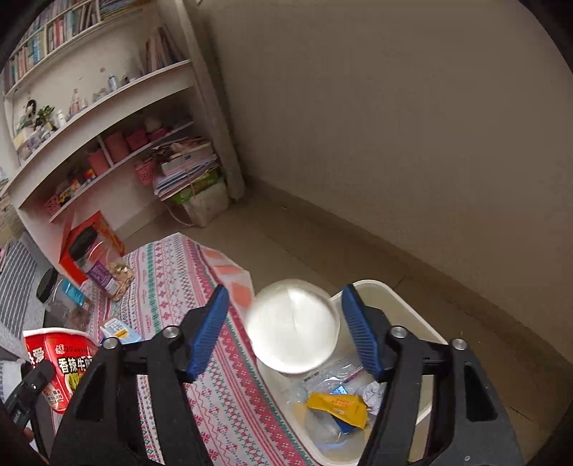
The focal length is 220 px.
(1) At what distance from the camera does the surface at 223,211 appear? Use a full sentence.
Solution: Judging by eye, the surface at 223,211 is 104.8 centimeters from the camera.
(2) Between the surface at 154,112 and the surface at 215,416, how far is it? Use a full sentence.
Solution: The surface at 154,112 lies at a distance from the surface at 215,416 of about 124.2 centimeters.
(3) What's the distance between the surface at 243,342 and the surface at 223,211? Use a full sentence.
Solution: Going straight from the surface at 243,342 to the surface at 223,211 covers 83.8 centimeters.
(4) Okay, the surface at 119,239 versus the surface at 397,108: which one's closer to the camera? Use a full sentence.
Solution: Between the surface at 119,239 and the surface at 397,108, the one closer to the camera is the surface at 397,108.
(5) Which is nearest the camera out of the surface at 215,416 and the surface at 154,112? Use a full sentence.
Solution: Of the surface at 215,416 and the surface at 154,112, the shallower in depth is the surface at 215,416.
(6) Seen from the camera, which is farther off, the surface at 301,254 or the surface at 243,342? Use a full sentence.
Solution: In terms of distance to the camera, between the surface at 301,254 and the surface at 243,342 the larger belongs to the surface at 301,254.
